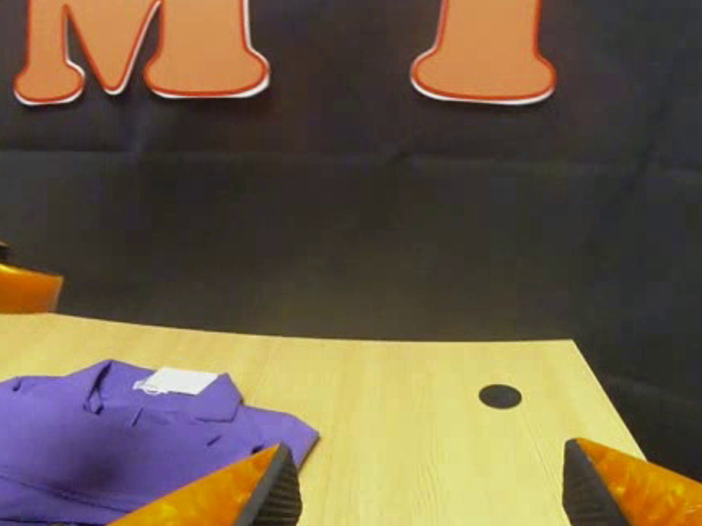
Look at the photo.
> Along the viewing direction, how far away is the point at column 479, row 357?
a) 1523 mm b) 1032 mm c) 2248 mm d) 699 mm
d)
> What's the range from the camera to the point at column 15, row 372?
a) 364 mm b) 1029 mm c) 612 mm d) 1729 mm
c)
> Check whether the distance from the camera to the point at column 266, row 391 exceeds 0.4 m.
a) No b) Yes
b)
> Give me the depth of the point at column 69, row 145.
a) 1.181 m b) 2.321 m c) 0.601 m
c)
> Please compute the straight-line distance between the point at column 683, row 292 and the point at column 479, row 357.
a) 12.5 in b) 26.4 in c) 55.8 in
a)
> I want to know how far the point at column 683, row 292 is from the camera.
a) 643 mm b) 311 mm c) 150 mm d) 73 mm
a)
